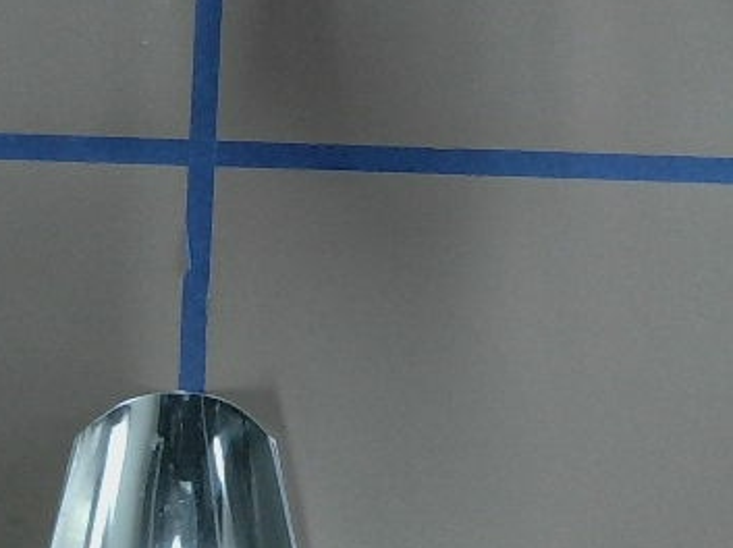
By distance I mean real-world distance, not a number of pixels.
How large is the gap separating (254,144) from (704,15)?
17.9cm

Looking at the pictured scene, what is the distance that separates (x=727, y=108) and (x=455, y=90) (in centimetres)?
10.4

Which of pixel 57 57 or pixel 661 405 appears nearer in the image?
pixel 57 57

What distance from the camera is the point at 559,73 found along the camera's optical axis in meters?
0.371

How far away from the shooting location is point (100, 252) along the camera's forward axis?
1.155 ft

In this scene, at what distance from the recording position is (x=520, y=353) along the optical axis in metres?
0.368

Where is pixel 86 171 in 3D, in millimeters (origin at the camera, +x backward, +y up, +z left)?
(-352, 39, 105)

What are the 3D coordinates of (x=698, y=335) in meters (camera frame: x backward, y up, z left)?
(-0.375, -0.022, -0.124)

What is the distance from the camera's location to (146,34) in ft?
1.163

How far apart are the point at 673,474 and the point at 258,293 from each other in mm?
168

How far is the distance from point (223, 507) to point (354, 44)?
6.97 inches

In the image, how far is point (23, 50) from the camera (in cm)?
35.0

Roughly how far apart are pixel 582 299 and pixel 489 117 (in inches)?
3.04

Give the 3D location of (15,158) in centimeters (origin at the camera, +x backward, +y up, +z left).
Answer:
(-34.9, 4.3, 13.2)

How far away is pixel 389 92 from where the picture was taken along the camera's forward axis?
364mm

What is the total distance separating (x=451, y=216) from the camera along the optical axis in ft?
1.201

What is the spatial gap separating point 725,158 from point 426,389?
144mm

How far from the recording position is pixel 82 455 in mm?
337

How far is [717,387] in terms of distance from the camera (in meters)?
0.376
